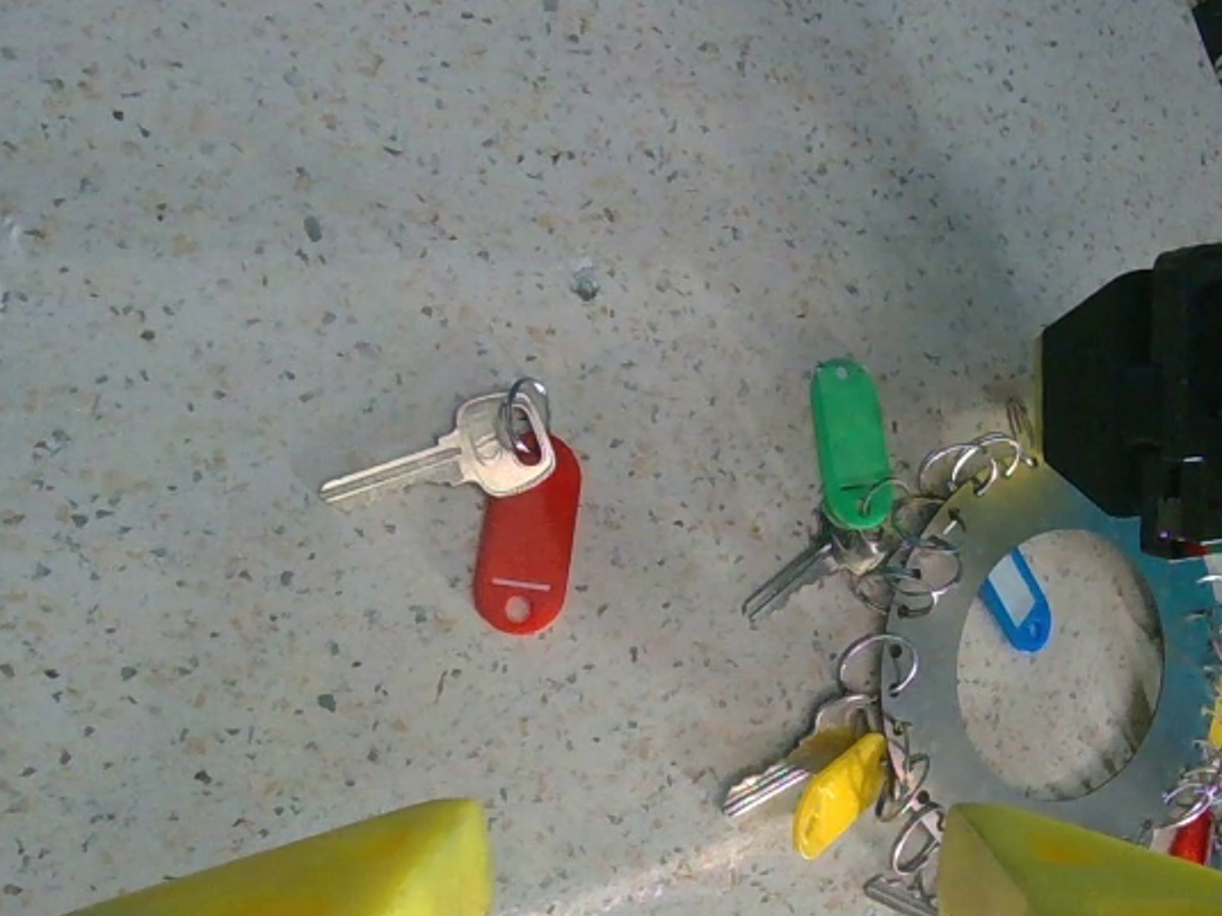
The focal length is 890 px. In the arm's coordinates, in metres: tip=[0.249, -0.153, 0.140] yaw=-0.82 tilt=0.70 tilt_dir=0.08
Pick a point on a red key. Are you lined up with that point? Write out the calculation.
Red key: pixel (526, 544)
Going straight down, the gripper lands at: (459, 694)
Offset right in the image ~ 0.014 m
Offset up in the image ~ 0.035 m
Image right, in the arm's axes = (cos(yaw), sin(yaw)) = (cos(-0.82), sin(-0.82)) = (0.682, -0.731)
Image up, in the arm's axes = (-sin(yaw), cos(yaw)) = (0.731, 0.682)
Move = offset right * image right + offset up * image up = 0.014 * (0.682, -0.731) + 0.035 * (0.731, 0.682) = (0.035, 0.014) m
Goal = tip + move = (0.249, -0.153) + (0.035, 0.014) = (0.284, -0.139) m
Length of the move = sqrt(0.035**2 + 0.014**2) = 0.038 m
Lined up (within 0.02 m)? 0.038 >= 0.02, so no
